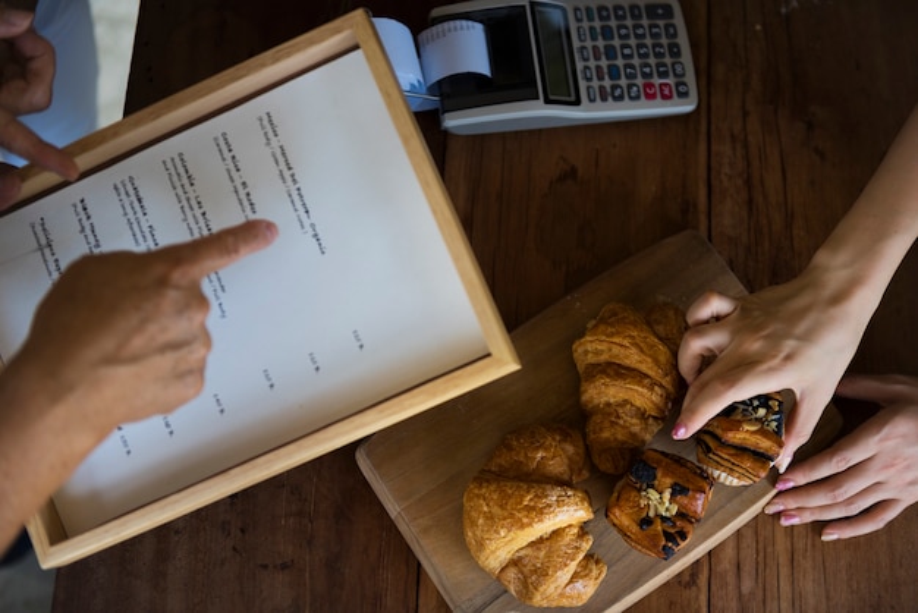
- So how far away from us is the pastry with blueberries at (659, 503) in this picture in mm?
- It's 775 millimeters away.
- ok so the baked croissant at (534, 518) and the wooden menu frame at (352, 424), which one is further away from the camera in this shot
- The baked croissant is farther.
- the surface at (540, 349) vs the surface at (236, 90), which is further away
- It would be the surface at (540, 349).
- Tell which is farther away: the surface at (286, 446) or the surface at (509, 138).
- The surface at (509, 138) is further away.
